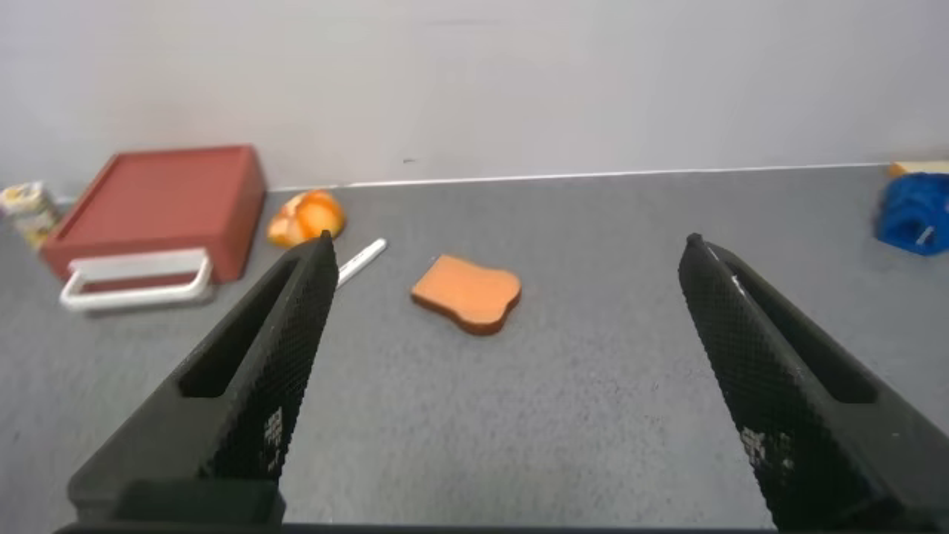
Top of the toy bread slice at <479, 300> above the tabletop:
2.2 cm
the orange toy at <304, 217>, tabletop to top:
4.8 cm
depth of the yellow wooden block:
80.9 cm
